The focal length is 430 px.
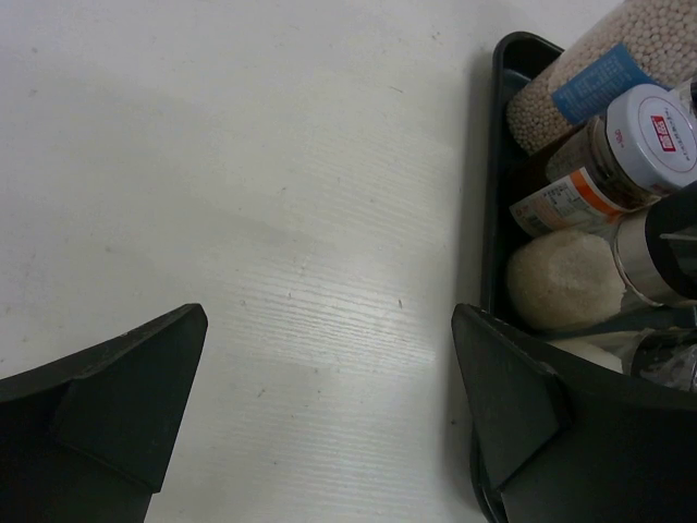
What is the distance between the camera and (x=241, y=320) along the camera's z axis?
0.700ft

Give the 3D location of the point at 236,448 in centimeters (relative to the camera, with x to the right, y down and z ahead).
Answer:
(-4.8, 8.5, 19.8)

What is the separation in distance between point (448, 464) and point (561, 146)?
0.20 meters

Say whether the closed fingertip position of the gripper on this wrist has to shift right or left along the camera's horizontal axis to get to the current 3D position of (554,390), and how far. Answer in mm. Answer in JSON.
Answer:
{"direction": "right", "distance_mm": 44}

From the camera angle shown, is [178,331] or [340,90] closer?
[178,331]

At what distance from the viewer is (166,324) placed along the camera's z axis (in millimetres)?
122

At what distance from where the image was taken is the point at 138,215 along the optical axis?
0.21m

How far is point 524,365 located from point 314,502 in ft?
0.51

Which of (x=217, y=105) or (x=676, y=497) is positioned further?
(x=217, y=105)

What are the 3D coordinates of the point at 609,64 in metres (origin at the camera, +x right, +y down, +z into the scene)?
(0.156, -0.118, 0.244)

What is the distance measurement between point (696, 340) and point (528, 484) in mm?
126

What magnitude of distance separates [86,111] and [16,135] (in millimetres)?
33

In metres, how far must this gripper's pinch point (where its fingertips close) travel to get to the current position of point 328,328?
0.08

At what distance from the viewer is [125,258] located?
0.662 feet

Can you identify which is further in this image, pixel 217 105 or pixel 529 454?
pixel 217 105

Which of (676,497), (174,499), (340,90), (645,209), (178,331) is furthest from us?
(340,90)

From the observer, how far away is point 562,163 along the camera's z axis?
24.7 centimetres

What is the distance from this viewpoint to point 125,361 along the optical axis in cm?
9.9

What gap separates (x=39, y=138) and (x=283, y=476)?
0.20 m

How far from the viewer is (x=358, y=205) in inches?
10.06

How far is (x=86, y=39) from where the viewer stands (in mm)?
222

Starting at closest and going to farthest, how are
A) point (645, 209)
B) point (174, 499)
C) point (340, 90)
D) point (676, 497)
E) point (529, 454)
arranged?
point (676, 497) < point (529, 454) < point (174, 499) < point (645, 209) < point (340, 90)

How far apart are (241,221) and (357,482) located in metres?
0.15

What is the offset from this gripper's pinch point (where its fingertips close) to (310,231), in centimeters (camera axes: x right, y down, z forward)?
(-1.2, -3.7, 9.0)

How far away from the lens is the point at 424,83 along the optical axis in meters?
0.30

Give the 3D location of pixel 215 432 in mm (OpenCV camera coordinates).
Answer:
(-58, 76, 196)

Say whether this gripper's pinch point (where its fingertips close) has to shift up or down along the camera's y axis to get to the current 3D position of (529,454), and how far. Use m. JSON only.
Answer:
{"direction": "down", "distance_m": 0.023}
